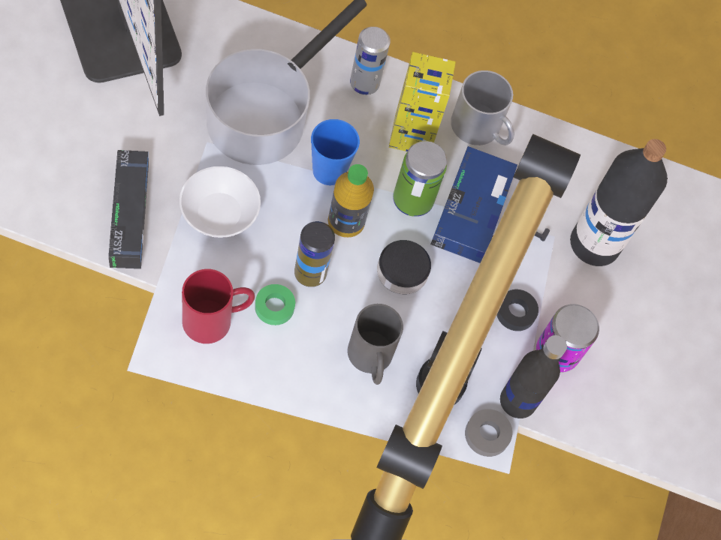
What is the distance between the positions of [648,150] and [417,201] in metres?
0.394

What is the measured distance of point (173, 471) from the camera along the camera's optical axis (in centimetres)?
252.7

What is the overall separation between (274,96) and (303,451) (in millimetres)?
770

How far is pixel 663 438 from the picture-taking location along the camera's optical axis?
2012 mm

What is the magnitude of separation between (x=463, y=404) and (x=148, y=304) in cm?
92.0

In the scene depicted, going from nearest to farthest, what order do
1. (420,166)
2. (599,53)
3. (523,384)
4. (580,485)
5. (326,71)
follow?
(523,384), (420,166), (326,71), (580,485), (599,53)

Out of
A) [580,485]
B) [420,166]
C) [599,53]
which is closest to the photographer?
[420,166]

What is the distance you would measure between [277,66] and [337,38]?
0.168 m

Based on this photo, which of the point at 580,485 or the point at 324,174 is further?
the point at 580,485

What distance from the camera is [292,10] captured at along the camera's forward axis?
304.6 centimetres

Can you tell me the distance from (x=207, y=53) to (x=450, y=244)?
54.8cm

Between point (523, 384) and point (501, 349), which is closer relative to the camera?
point (523, 384)

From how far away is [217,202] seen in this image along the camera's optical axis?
2.091 m

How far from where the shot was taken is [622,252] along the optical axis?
7.052 feet

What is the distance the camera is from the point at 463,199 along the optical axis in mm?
2110

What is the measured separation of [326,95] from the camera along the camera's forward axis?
2.212 metres

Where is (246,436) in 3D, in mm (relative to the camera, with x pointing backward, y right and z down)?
(-2577, -230, 336)

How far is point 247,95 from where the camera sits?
2.187 metres

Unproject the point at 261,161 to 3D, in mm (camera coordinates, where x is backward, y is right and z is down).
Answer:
(-2127, -164, -181)

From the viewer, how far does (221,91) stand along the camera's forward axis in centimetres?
218.0

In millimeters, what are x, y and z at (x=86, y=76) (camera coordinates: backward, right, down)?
(-2162, -464, -329)

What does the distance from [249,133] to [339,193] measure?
248 mm
